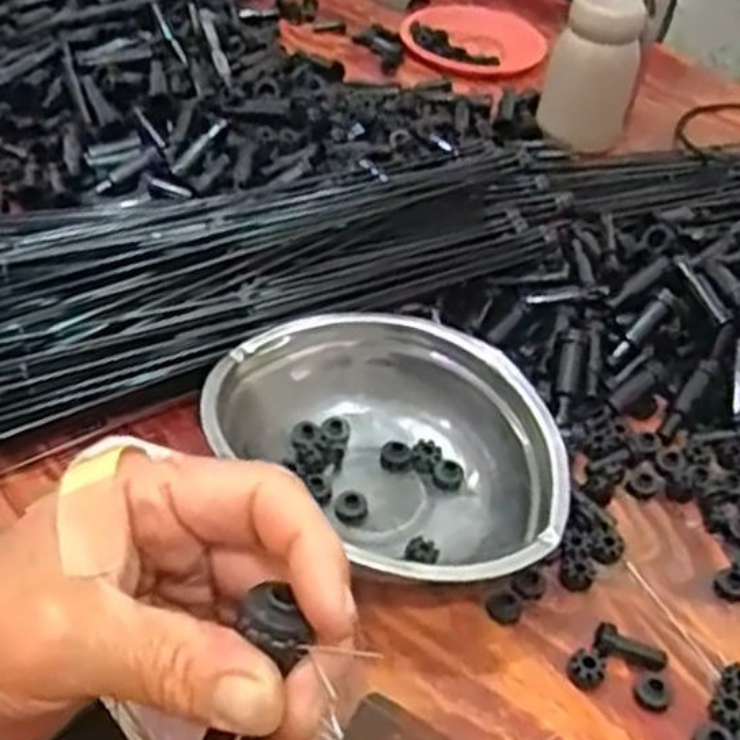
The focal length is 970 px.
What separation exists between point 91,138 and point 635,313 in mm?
487

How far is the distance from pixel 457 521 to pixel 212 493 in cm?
35.5

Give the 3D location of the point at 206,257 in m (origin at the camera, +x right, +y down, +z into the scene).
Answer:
(-0.113, -0.078, 0.665)

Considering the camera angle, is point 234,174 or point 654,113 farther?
point 654,113

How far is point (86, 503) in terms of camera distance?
0.845 ft

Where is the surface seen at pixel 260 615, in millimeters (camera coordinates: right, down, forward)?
(-27, 60, 237)

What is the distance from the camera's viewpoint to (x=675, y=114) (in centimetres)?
105.2

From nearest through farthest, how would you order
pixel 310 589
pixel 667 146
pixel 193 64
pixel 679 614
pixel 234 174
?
1. pixel 310 589
2. pixel 679 614
3. pixel 234 174
4. pixel 193 64
5. pixel 667 146

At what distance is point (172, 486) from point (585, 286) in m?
0.52

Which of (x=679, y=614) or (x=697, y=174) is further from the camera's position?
(x=697, y=174)

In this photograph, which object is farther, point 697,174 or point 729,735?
point 697,174

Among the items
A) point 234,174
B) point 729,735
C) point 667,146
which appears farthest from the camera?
point 667,146

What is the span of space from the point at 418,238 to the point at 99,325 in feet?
0.77

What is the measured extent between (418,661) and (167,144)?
20.38 inches

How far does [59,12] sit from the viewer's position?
966 mm

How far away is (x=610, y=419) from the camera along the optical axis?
0.66 metres

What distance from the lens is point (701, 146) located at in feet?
3.30

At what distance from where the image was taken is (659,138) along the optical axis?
1017 millimetres

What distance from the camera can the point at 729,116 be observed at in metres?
1.07

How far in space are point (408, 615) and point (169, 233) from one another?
0.31m

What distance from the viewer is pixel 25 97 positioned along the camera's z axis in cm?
88.9

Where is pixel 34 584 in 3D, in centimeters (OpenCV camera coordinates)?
(-8.4, 5.4, 23.9)

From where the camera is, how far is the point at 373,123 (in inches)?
35.43
